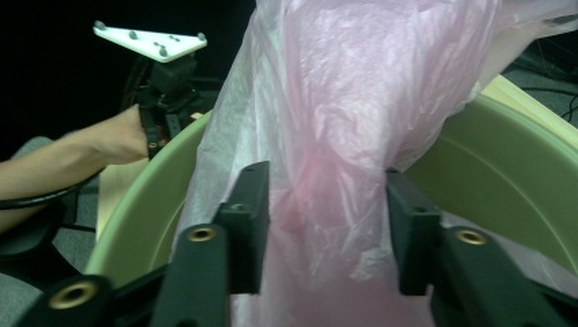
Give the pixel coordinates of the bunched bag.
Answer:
(341, 102)

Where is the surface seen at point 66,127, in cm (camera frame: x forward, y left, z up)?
(118.8, 89.8, 15.0)

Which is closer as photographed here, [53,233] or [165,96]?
[165,96]

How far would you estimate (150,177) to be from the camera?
0.157 m

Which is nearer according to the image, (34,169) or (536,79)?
(34,169)

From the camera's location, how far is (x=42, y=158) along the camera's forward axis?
343mm

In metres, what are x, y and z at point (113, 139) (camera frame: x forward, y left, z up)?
(0.322, 0.190, 0.027)

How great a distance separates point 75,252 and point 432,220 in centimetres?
136.9

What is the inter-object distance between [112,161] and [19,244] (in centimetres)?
16.2

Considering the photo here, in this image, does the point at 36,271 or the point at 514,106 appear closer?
the point at 514,106

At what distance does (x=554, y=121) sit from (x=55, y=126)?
150.0cm

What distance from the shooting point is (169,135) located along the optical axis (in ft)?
0.934

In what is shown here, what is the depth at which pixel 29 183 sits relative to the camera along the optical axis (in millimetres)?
344

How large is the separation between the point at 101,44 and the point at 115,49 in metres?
0.041

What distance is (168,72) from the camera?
0.273 m

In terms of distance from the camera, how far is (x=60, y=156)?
1.125 ft

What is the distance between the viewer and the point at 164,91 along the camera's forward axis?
28.7cm

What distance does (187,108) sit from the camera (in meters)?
0.311
